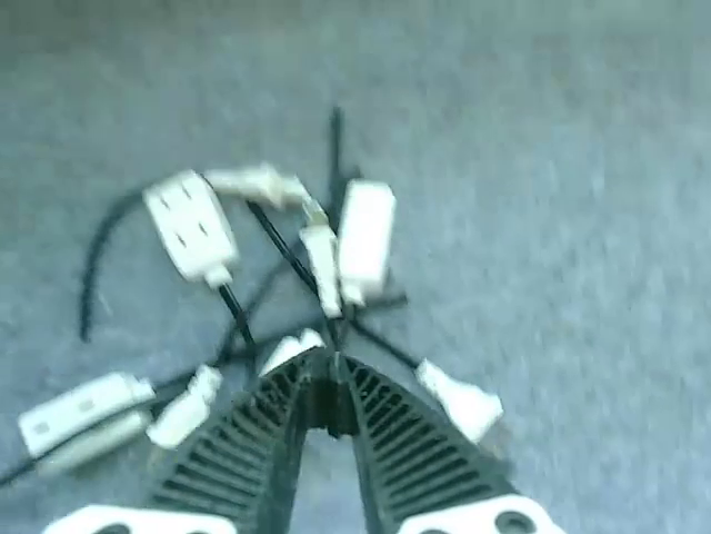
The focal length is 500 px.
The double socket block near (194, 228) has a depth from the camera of 25.3 centimeters.
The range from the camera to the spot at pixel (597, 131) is 27.9 centimeters.
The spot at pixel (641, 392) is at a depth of 24.8 centimeters.
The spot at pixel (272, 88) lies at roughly 29.4 centimeters from the camera.
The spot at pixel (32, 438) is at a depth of 22.7 centimeters.
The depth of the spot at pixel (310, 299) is 26.0 centimeters.
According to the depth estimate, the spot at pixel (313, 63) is 29.7 centimeters from the camera.
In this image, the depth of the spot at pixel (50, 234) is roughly 27.4 centimeters.
